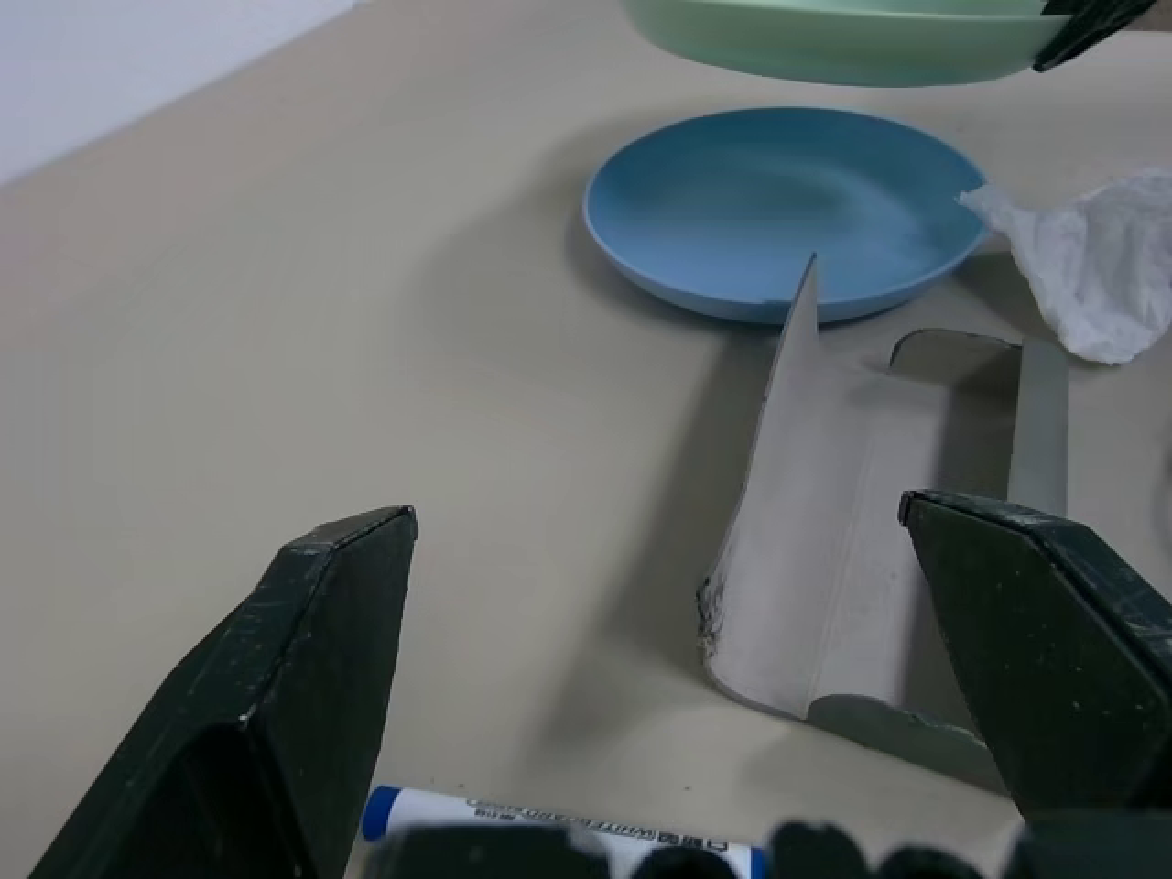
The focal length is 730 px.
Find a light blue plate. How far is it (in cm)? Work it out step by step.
Location: (892, 227)
Edge pixels: (585, 216), (975, 216)
Span in pixels = 975 - 585 = 390 px
Actual span ~ 17.0 cm
Depth = focal length * actual span / span in pixels = 730 * 17.0 / 390 = 31.8 cm
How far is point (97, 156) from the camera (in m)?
0.472
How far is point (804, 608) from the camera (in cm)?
20.5
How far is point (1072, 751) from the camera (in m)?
0.068
